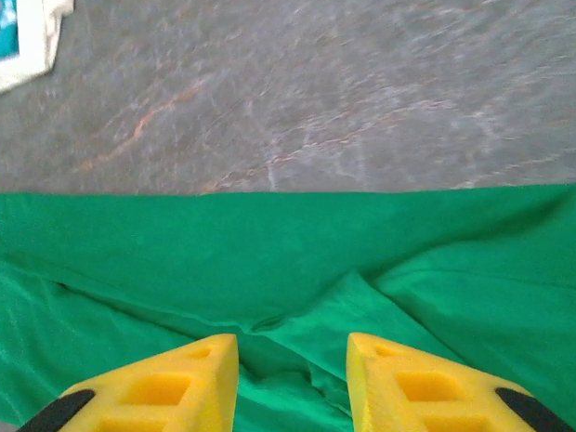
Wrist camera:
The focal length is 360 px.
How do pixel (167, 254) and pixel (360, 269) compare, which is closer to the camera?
Pixel (360, 269) is closest.
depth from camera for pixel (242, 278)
About 0.265 m.
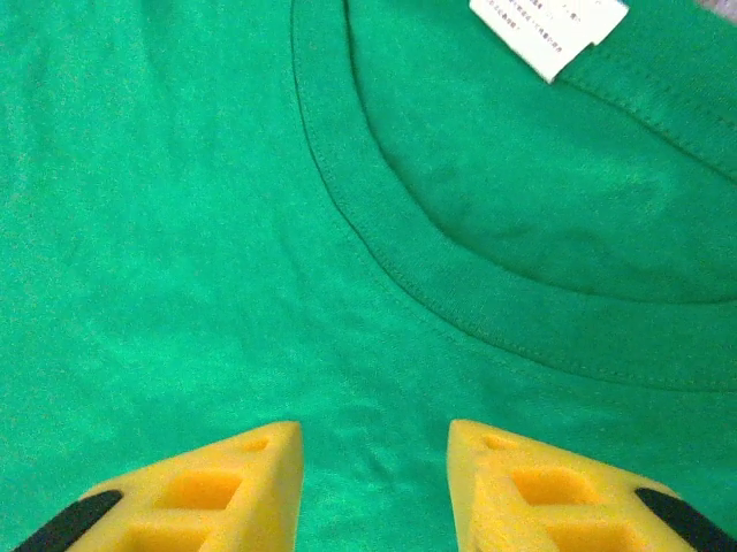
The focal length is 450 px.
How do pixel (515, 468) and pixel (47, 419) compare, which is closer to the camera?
Pixel (515, 468) is closest.
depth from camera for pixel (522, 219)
About 0.112 m.
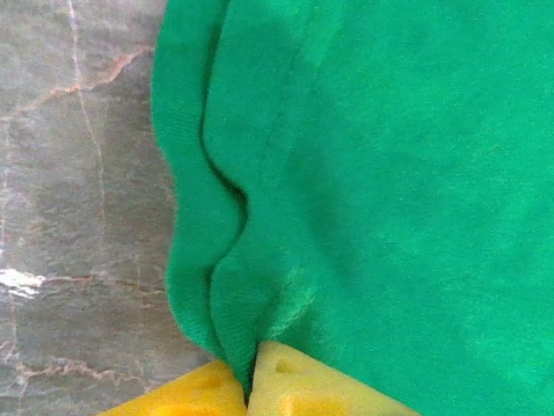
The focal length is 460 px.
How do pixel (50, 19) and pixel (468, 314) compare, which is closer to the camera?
Pixel (50, 19) is closest.
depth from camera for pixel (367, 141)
About 0.098 m.
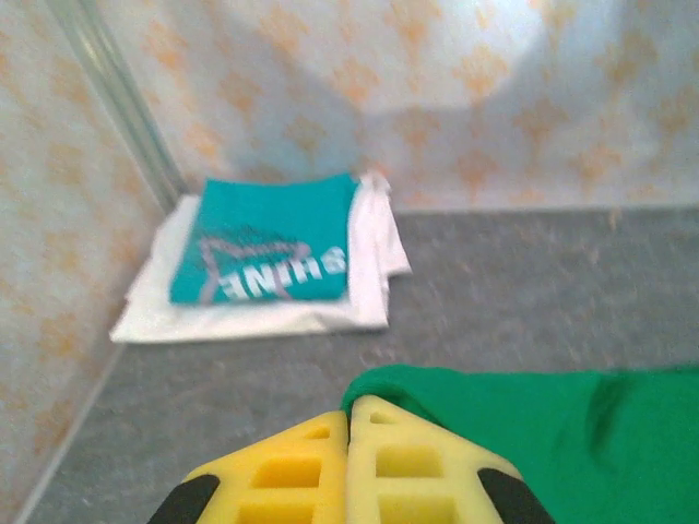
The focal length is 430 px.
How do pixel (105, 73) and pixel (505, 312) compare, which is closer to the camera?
Pixel (505, 312) is closest.
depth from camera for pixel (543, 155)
About 0.526 m.
